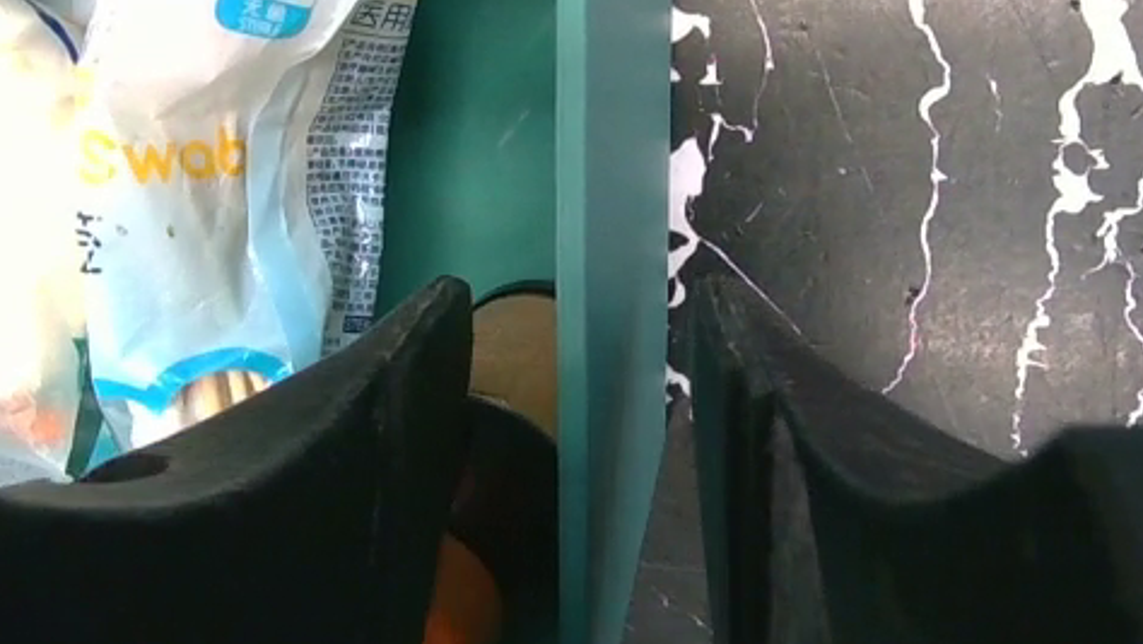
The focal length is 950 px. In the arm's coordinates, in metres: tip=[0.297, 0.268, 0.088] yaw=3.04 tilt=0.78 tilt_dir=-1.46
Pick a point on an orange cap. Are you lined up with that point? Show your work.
Orange cap: pixel (466, 599)
Going straight down, the gripper lands at: (650, 224)
Error right in the image ≈ -0.005 m
Error up in the image ≈ -0.029 m
Image right, in the arm's axes = (cos(yaw), sin(yaw)) = (cos(3.04), sin(3.04)) = (-0.995, 0.101)
Image up, in the arm's axes = (-sin(yaw), cos(yaw)) = (-0.101, -0.995)
Move = error right × image right + error up × image up = -0.005 × (-0.995, 0.101) + (-0.029) × (-0.101, -0.995) = (0.008, 0.028) m
Goal = tip + move = (0.297, 0.268) + (0.008, 0.028) = (0.305, 0.296) m
Distance to move = √(0.008² + 0.028²) = 0.029 m
Lined up (within 0.02 m)? 0.029 ≥ 0.02, so no
